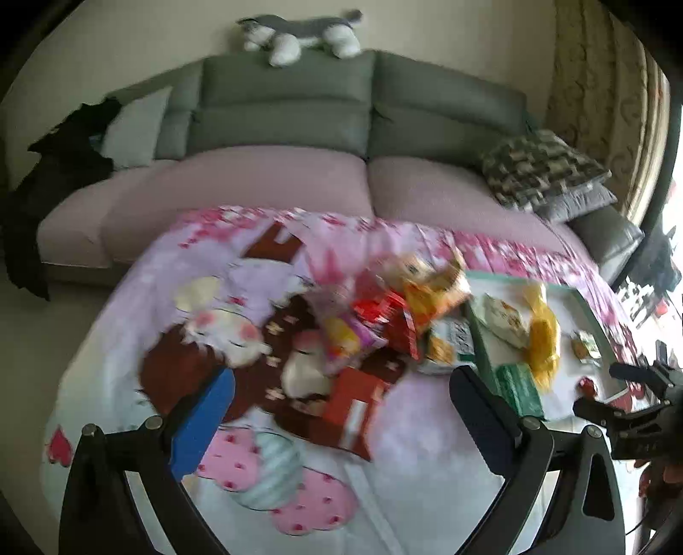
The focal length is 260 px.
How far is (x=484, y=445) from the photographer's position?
73 millimetres

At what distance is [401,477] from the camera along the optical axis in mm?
180

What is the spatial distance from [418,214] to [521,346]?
14.37 inches

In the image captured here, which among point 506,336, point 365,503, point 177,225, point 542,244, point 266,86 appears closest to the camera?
point 365,503

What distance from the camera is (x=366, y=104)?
86.2 centimetres

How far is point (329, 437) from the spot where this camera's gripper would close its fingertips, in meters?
0.104

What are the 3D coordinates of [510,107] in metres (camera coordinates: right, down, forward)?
(0.811, -0.890, 0.811)

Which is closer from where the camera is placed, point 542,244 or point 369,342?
point 369,342

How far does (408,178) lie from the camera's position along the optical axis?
692mm

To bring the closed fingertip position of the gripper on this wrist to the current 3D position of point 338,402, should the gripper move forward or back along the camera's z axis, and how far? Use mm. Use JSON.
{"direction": "forward", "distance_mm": 76}

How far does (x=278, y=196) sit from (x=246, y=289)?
1.042 ft

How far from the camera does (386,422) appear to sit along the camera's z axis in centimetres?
21.8

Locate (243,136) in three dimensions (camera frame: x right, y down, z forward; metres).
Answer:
(-0.379, -0.616, 0.845)

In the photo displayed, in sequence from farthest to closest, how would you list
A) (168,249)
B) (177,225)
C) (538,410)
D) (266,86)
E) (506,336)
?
(266,86)
(177,225)
(168,249)
(506,336)
(538,410)

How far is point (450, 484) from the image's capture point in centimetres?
17.1

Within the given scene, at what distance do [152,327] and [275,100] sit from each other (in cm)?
101.0

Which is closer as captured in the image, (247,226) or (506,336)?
(506,336)

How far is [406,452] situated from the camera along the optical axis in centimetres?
19.7

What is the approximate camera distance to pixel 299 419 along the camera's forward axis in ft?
0.702

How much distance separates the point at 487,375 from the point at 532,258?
377 mm

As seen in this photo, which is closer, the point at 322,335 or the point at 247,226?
the point at 322,335

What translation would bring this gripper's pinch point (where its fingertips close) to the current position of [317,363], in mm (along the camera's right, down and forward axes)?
(-23, 36, 126)

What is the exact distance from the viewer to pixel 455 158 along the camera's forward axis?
0.872 metres

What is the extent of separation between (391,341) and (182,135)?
1.207 m

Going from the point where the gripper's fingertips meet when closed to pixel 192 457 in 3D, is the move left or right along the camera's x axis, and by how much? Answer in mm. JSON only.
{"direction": "left", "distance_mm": 48}

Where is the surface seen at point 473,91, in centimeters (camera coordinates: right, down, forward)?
(59.4, -90.3, 79.1)

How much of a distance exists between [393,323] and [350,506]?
6.98 inches
